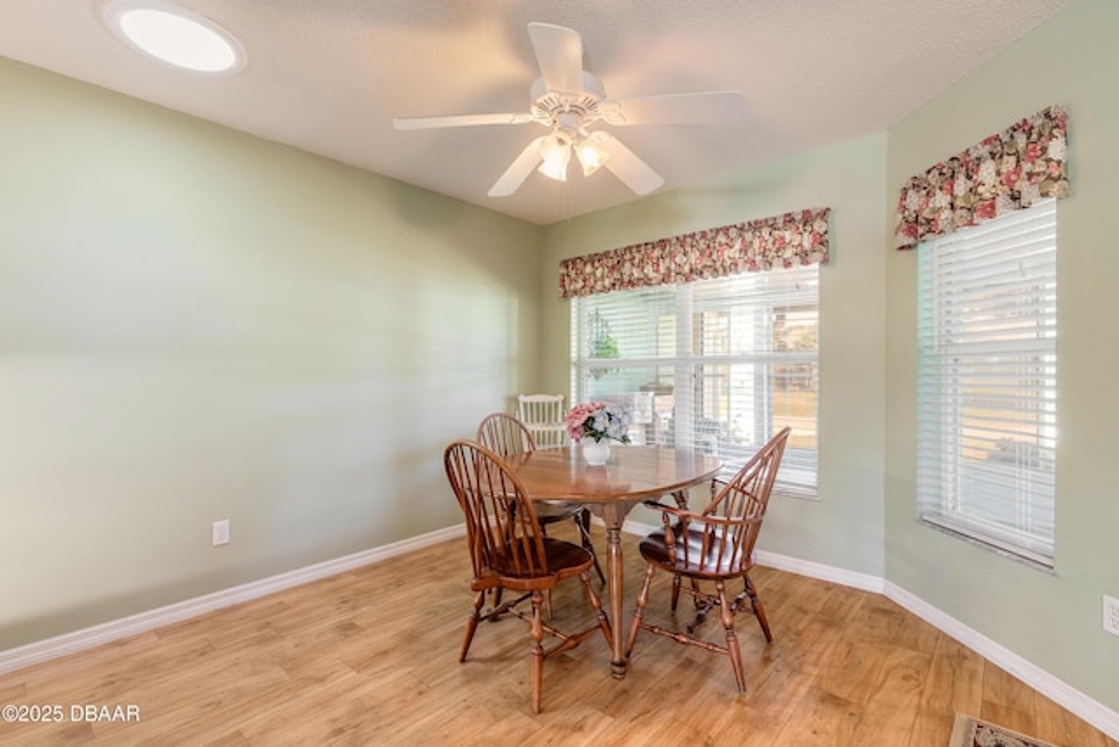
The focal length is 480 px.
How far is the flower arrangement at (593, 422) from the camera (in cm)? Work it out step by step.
Opposite edges: (564, 422), (627, 424)
Actual size ~ 30.4 cm
Apparent size = sqrt((627 - 564)**2 + (424 - 422)**2) = 63 px
Distance from the camera = focal length * actual size / apparent size = 480 * 30.4 / 63 = 231.6 cm
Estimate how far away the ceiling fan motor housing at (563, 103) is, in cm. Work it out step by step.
Opposite edges: (530, 99), (607, 100)
Actual size ~ 29.1 cm
Apparent size = sqrt((607 - 530)**2 + (100 - 99)**2) = 77 px
Distance from the camera = focal length * actual size / apparent size = 480 * 29.1 / 77 = 181.4 cm
